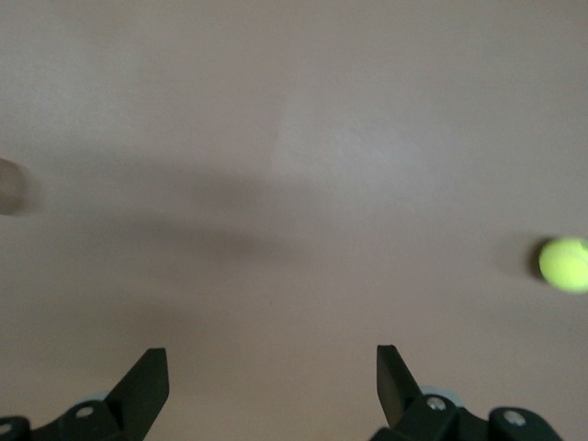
Measured along the approach axis, the fingertips are short of the tennis ball by 27.4cm.
Aligning the TCP with the tennis ball requires a shift to the right.
